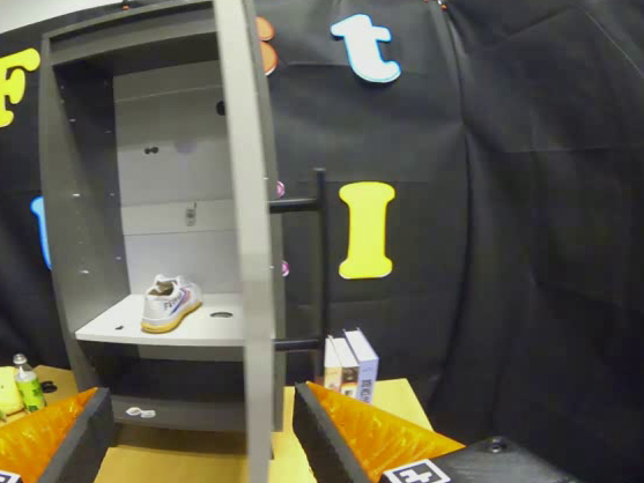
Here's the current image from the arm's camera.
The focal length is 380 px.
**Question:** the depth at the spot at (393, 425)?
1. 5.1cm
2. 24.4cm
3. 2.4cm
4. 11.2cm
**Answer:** 4

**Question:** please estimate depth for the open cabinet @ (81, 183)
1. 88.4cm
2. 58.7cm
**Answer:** 2

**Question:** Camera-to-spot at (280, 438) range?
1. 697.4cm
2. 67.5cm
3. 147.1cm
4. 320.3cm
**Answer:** 2

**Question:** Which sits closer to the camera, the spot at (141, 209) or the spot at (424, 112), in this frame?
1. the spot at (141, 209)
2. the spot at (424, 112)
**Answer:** 1

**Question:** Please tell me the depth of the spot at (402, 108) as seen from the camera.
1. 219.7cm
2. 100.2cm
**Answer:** 2

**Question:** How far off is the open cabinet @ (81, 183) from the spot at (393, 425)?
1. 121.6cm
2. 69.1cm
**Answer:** 2

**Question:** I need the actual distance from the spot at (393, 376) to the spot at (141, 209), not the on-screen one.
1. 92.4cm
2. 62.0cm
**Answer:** 1

